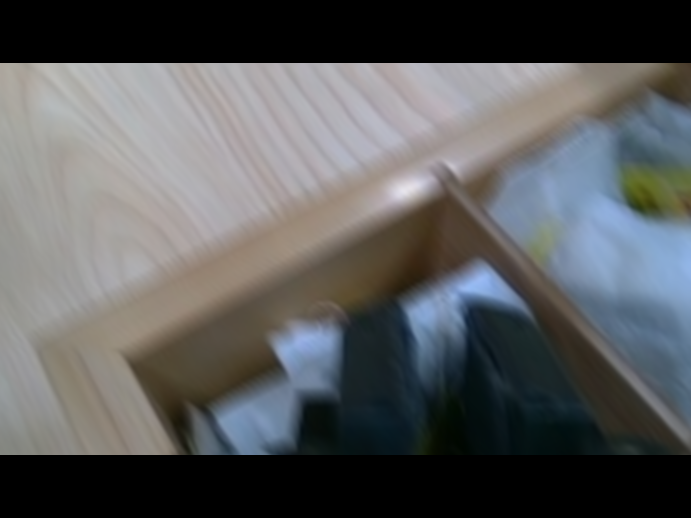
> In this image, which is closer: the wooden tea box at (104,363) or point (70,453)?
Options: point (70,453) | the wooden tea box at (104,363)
the wooden tea box at (104,363)
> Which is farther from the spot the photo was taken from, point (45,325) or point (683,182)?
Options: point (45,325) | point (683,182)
point (45,325)
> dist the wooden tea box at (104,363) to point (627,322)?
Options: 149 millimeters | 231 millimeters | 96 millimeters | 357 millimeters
96 millimeters
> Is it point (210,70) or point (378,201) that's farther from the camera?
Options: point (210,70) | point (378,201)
point (210,70)
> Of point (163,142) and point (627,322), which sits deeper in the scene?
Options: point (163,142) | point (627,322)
point (163,142)
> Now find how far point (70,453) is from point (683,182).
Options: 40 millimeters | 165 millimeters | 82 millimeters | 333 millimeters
165 millimeters
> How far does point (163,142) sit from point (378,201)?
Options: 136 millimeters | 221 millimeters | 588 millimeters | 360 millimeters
136 millimeters
